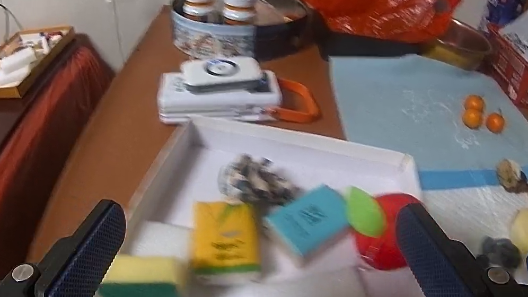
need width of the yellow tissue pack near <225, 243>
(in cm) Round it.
6
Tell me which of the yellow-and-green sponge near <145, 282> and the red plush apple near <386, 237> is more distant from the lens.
red plush apple
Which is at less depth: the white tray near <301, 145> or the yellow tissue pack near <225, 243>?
yellow tissue pack
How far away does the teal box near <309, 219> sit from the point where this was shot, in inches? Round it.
11
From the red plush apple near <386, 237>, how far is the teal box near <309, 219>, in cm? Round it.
7
